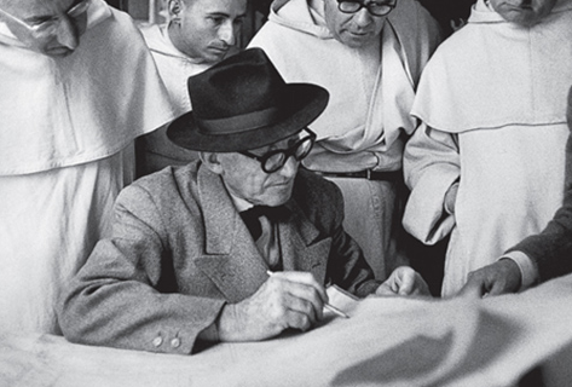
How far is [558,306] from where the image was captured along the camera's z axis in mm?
2357

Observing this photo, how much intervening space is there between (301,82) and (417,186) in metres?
0.40

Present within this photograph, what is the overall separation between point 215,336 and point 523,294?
765 millimetres

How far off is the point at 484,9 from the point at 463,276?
681 mm

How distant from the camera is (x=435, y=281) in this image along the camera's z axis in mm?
2444

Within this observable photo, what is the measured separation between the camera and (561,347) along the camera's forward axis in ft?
7.62

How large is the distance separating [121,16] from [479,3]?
2.97ft

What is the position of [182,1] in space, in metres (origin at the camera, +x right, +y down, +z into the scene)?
(-0.26, -0.48, 2.40)

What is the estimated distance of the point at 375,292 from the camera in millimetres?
2415

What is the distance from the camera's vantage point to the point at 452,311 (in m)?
2.38

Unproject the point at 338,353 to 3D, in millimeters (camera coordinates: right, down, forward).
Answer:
(124, 383, 2323)

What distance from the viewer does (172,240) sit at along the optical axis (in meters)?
2.35

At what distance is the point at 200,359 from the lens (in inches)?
91.1

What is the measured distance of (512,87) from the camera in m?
2.46

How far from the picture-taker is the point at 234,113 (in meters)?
2.31

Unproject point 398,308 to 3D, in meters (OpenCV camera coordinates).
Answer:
(0.27, 0.28, 2.37)

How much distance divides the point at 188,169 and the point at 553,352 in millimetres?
984

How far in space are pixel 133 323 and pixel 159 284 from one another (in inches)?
4.4
